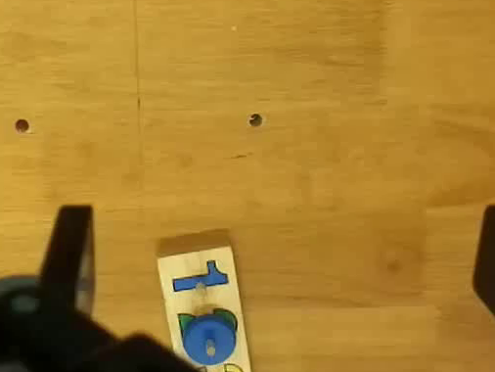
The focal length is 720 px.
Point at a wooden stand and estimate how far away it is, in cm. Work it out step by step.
Location: (180, 302)
Edges: (167, 324), (243, 312)
Span in pixels = √((243 − 167)² + (324 − 312)²) = 77 px
Real span ≈ 5.6 cm
Depth = focal length × real span ÷ span in pixels = 720 × 5.6 ÷ 77 = 52.4 cm
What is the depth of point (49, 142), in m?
0.496
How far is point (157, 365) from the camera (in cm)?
9.2
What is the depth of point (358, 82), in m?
0.485
